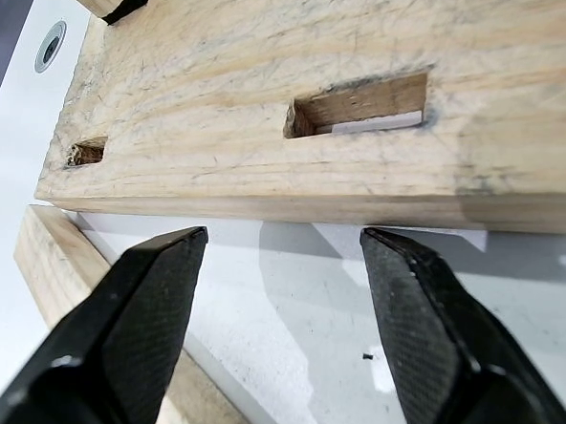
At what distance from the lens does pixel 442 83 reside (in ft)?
0.227

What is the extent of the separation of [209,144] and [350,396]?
98mm

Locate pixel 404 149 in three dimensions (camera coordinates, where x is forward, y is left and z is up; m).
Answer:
(0.069, -0.029, 0.015)

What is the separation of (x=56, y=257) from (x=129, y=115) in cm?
9.0

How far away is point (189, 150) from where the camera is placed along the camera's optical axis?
0.108 metres

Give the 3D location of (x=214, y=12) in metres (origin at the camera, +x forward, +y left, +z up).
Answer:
(0.123, 0.028, 0.082)

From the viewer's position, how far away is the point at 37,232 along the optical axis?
17.8 centimetres

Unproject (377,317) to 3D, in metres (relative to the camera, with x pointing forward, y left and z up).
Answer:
(0.081, -0.027, -0.030)

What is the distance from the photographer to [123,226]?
0.174 metres

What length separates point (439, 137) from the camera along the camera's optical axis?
0.217ft

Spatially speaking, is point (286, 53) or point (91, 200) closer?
point (286, 53)

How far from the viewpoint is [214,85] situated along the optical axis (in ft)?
0.361

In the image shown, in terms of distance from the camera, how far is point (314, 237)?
11.5 centimetres

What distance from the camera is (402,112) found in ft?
0.286

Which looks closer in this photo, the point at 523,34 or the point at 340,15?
the point at 523,34

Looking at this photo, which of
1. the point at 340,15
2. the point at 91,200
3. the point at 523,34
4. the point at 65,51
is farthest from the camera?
the point at 65,51

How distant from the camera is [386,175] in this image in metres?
0.070

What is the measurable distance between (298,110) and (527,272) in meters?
0.083

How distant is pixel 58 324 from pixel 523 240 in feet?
0.385

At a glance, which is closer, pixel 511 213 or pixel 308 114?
pixel 511 213

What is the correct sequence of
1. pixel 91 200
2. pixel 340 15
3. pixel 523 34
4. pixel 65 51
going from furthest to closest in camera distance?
pixel 65 51 → pixel 91 200 → pixel 340 15 → pixel 523 34

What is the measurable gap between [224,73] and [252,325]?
9.9 cm

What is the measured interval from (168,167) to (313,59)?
64 mm
